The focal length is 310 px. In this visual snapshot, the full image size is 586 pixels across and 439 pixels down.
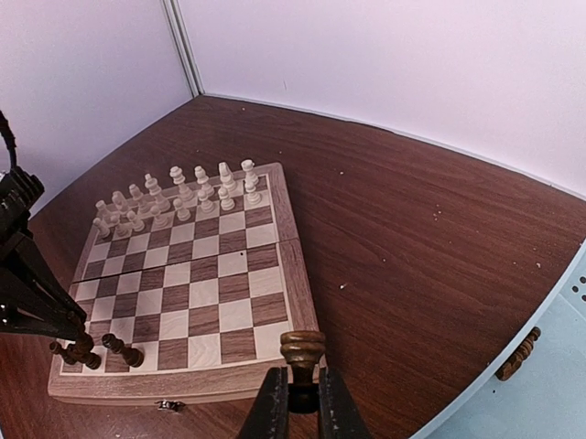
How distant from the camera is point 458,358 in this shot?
0.23m

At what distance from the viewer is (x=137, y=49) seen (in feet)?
1.98

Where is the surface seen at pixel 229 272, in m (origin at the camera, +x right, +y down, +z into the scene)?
(-0.067, 0.054, 0.298)

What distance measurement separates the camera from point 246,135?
535 mm

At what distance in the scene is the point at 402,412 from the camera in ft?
0.67

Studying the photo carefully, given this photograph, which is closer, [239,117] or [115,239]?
[115,239]

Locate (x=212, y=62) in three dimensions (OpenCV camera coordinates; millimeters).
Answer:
(-207, -379, 681)

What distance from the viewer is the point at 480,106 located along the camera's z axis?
1.273 feet

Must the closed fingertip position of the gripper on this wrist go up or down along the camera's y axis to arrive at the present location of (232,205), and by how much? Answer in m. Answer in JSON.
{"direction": "up", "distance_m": 0.068}

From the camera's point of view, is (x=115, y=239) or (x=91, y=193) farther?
(x=91, y=193)

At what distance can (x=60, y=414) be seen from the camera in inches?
8.46

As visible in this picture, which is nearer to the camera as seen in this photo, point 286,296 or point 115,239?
point 286,296

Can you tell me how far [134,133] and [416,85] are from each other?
2.120 feet

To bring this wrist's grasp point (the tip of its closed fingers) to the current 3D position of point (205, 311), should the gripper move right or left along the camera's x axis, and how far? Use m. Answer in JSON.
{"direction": "left", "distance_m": 0.086}

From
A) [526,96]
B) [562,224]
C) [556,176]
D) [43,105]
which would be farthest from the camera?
[43,105]

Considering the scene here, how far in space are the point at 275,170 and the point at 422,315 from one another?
0.837 feet

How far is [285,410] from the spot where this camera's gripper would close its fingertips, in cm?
2.5

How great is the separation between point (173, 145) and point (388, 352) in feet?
1.68

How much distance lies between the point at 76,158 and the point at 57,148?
2.17 inches

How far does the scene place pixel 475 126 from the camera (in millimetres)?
413

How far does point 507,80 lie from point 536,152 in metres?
0.12

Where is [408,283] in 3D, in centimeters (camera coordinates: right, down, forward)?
(11.0, 6.5, 28.8)

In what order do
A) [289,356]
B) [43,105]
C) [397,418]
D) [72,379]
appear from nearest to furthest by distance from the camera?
[289,356], [397,418], [72,379], [43,105]

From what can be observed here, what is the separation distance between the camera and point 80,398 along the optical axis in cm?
21.3

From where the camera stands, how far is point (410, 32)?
0.38 metres

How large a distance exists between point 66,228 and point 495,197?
0.66m

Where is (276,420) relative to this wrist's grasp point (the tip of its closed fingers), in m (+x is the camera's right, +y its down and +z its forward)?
(-0.007, -0.006, -0.029)
